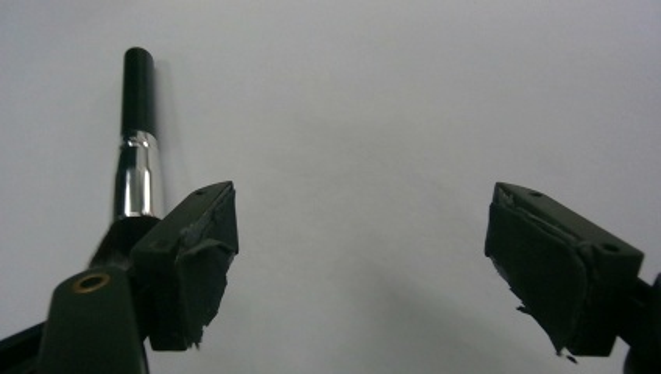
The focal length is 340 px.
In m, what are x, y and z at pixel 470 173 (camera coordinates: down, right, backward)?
(-0.006, 0.071, -0.170)

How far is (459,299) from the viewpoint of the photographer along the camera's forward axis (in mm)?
139

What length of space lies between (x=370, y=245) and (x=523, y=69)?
15.3 cm

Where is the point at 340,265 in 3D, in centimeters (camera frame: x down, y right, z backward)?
(3.4, 0.5, -14.8)

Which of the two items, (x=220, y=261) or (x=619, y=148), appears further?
(x=619, y=148)

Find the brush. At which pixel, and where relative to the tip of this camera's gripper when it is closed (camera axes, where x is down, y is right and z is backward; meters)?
(139, 141), offset (-0.029, -0.102, -0.053)

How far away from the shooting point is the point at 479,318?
13.5 centimetres

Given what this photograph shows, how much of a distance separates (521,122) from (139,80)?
0.709 feet

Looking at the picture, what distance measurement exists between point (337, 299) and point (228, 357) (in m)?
0.047

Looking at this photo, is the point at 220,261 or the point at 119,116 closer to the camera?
the point at 220,261

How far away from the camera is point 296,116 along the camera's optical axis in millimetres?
194

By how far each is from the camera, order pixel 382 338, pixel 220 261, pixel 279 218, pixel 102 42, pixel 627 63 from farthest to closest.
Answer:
pixel 102 42
pixel 627 63
pixel 279 218
pixel 382 338
pixel 220 261

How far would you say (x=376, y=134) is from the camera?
18.5 cm

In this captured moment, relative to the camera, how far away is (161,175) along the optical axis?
17.5 centimetres

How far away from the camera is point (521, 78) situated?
205 mm

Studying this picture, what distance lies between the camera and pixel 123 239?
0.130 meters

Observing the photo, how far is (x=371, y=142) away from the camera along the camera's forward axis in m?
0.183
